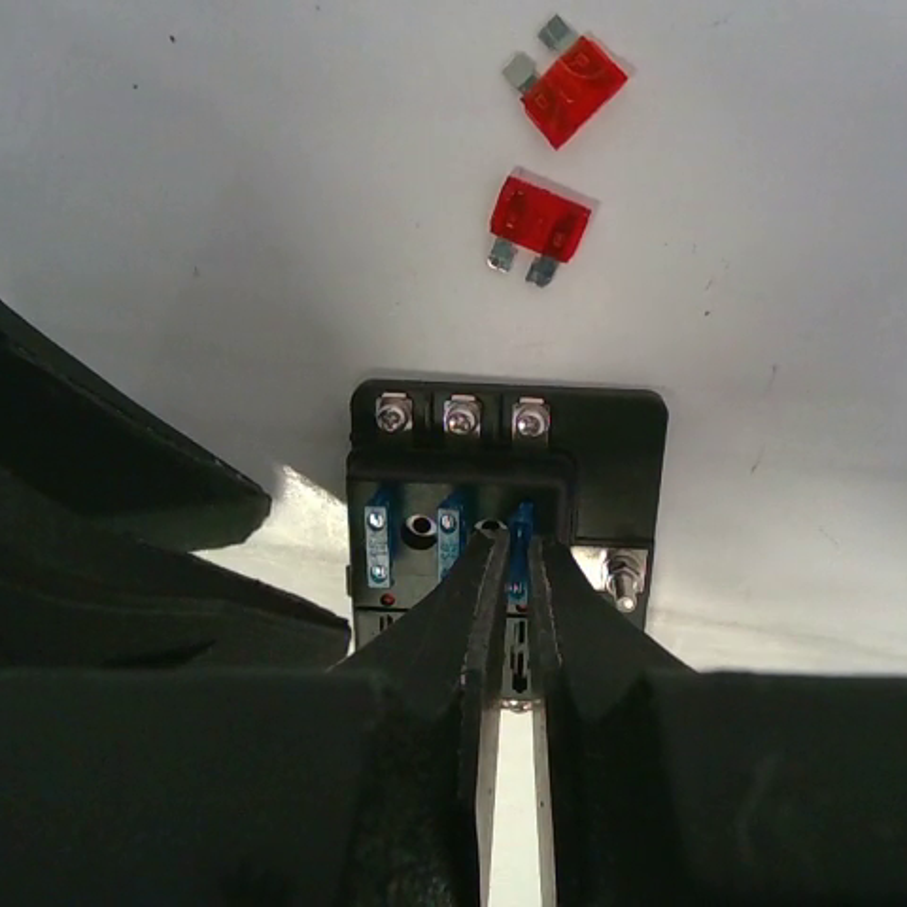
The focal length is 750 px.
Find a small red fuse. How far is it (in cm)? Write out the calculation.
Pixel: (582, 80)
Edges: (528, 111), (595, 44)
Size in pixels = √((595 - 528)² + (111 - 44)²) = 95 px
Real size ≈ 1.7 cm
Distance = focal length · real size / size in pixels = 750 · 1.7 / 95 = 13.4 cm
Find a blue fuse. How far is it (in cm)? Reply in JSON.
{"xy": [522, 518], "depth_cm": 15.3}
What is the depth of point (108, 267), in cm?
16.0
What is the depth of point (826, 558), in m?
0.181
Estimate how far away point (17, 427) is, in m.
0.132
